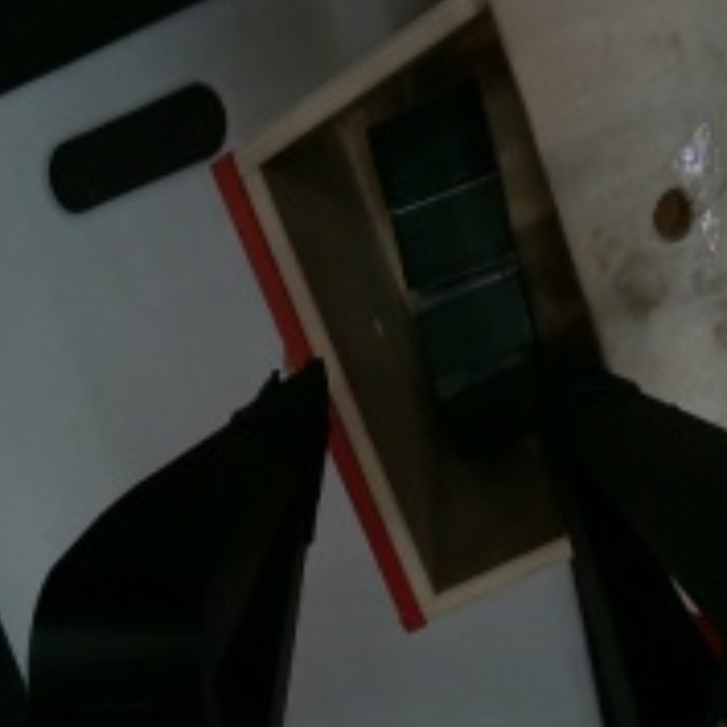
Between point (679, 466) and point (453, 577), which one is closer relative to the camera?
point (679, 466)

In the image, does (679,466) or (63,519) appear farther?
(63,519)

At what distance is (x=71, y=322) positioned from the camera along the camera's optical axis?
0.934 ft

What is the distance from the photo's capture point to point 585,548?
118mm

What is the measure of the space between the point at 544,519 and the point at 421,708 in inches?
5.54

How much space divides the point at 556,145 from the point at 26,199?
0.757ft

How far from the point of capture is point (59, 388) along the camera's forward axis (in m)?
0.293

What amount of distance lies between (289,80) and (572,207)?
142 millimetres

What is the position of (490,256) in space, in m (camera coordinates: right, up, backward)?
(0.041, 0.026, -0.206)

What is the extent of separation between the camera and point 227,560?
82 millimetres

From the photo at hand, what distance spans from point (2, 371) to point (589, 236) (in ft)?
0.864

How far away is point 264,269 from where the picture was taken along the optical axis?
0.560 ft

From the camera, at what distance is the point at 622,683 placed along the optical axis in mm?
106

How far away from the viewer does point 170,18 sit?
0.819ft

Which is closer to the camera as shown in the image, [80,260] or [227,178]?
[227,178]

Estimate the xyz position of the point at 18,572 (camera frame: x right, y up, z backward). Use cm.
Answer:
(-16.5, -7.5, -31.9)

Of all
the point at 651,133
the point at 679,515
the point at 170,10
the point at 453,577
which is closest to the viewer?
the point at 679,515

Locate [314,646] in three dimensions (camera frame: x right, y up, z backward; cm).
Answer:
(-2.2, -9.7, -30.2)

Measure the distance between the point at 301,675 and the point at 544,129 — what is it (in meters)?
0.234

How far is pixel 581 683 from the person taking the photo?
28.7cm

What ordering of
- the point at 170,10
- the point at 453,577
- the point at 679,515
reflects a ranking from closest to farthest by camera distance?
the point at 679,515
the point at 453,577
the point at 170,10

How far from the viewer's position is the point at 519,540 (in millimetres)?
191

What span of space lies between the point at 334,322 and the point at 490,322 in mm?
59
